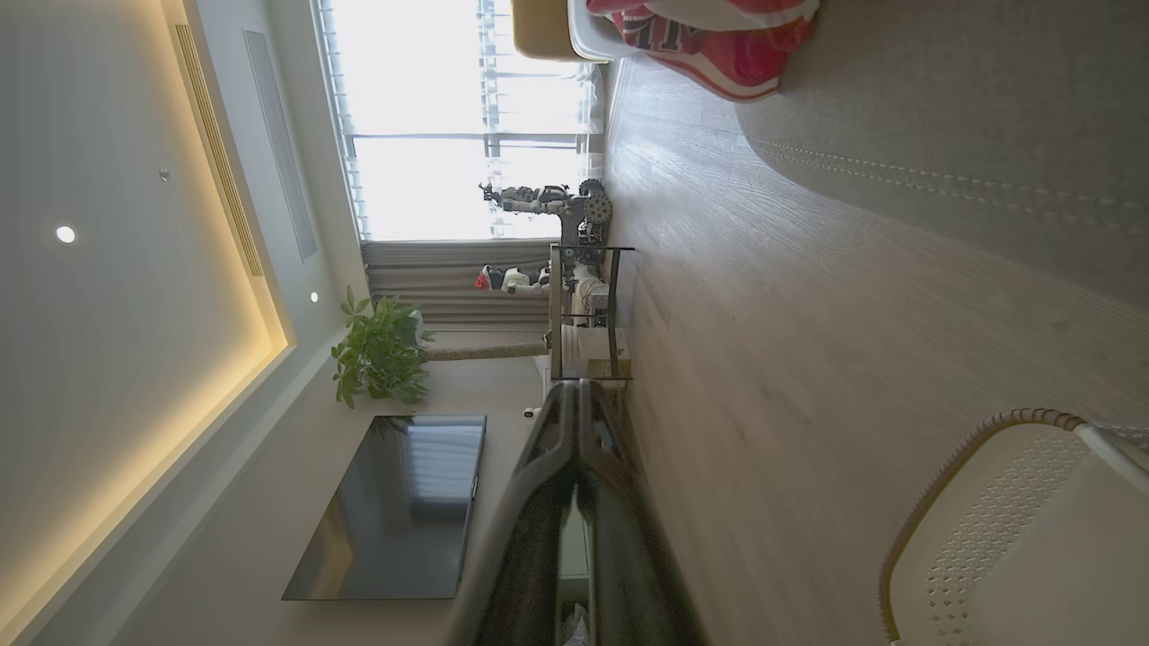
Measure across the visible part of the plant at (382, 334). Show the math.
True span ≈ 84.0 cm
Endpoints: (376, 397), (386, 299)
Span in the image = √((386 - 376)² + (397 - 299)²) = 99 px
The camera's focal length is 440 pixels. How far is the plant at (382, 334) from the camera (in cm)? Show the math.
Depth = focal length · true span / span in the image = 440 · 84.0 / 99 = 373.3 cm
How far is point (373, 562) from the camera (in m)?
2.37
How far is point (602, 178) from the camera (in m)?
3.51
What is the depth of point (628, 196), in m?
2.58
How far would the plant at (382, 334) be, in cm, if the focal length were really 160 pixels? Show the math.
Depth = focal length · true span / span in the image = 160 · 84.0 / 99 = 135.8 cm
